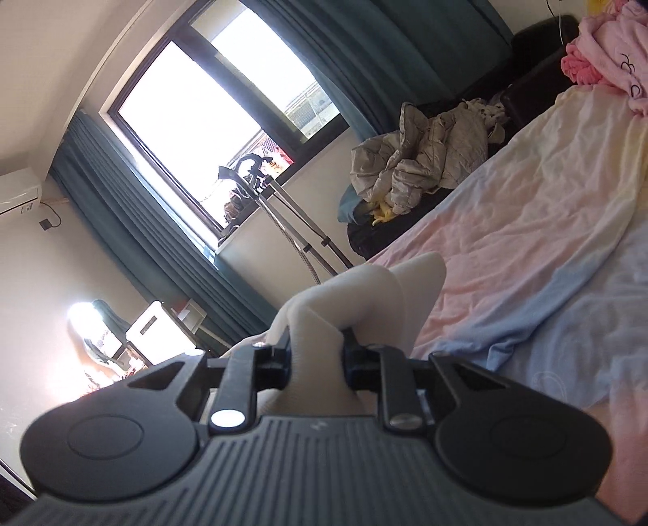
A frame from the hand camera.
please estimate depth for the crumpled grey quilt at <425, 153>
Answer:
110.8 cm
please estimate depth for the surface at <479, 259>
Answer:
40.6 cm
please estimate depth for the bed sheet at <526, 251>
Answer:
34.2 cm
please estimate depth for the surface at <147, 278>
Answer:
196.5 cm
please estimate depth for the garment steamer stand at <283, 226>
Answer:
149.7 cm
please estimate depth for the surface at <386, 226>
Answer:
120.7 cm
